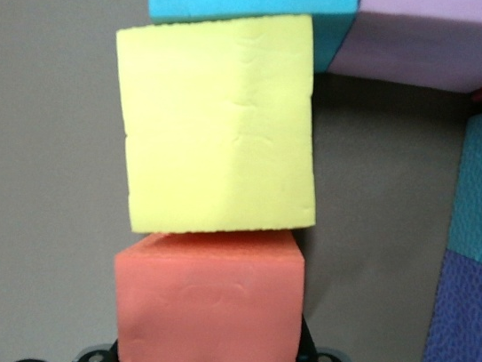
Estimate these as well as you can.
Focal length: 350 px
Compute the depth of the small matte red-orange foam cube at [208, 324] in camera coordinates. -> 4 in
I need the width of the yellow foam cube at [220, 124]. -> 2 in
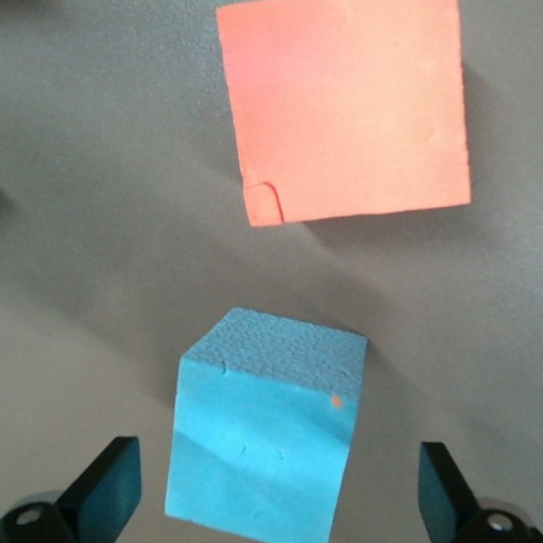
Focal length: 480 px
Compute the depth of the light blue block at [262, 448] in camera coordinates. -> 6 in
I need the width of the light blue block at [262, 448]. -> 2 in
